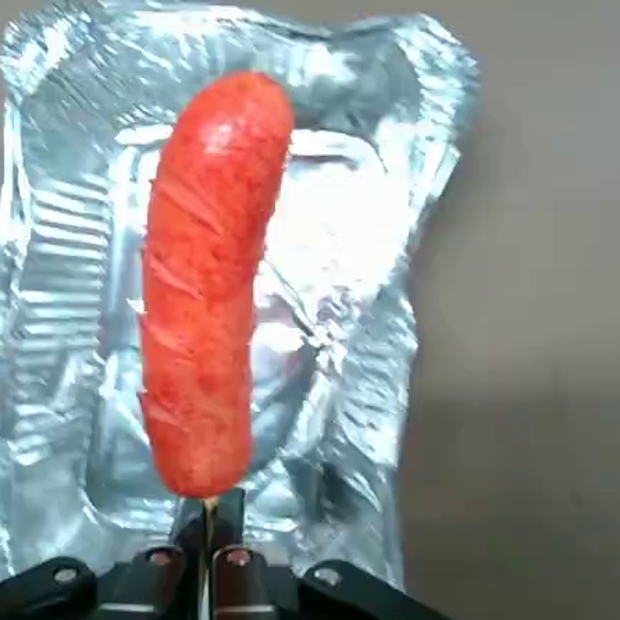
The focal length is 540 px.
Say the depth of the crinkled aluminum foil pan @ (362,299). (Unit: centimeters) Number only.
18.6
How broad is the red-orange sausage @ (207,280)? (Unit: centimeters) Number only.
2.1
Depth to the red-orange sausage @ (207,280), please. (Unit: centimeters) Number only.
10.2
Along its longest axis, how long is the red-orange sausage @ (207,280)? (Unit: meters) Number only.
0.082
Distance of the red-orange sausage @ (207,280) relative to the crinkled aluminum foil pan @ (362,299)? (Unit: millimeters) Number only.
97
